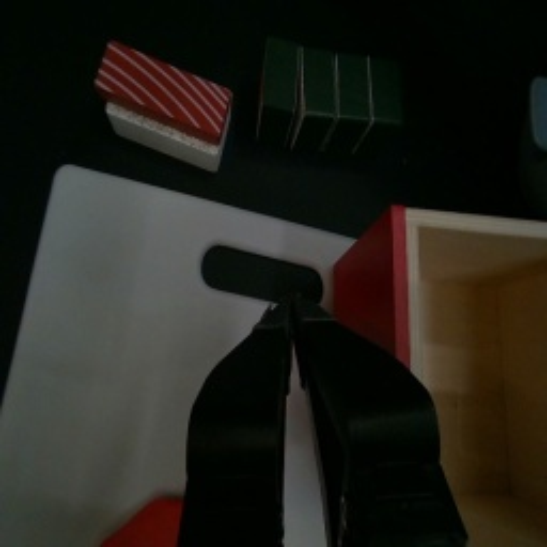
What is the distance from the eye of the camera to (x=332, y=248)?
265 millimetres

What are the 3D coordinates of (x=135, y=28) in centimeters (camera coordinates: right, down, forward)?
(-11.1, -15.1, 27.2)

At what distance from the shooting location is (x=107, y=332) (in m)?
0.230

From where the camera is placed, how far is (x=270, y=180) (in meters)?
0.268

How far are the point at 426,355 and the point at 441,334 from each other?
18 millimetres

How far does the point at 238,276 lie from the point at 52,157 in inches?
6.00

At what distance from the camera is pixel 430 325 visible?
25.8 centimetres

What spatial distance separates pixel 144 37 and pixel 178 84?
0.251 feet

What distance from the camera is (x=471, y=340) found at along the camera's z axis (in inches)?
10.23

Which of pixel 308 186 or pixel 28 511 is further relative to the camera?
pixel 308 186

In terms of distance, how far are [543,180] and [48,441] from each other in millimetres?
395

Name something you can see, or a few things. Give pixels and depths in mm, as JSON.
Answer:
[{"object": "red striped toy", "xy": [165, 101], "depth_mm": 225}, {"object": "dark green sushi roll", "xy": [332, 90], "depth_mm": 244}]

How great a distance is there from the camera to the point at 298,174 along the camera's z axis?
27.3 cm

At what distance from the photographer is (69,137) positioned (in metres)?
0.249

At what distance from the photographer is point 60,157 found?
9.66 inches

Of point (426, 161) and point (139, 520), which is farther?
point (426, 161)

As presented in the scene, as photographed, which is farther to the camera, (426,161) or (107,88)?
(426,161)

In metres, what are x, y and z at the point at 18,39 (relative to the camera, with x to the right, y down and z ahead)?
(-0.196, -0.136, 0.257)
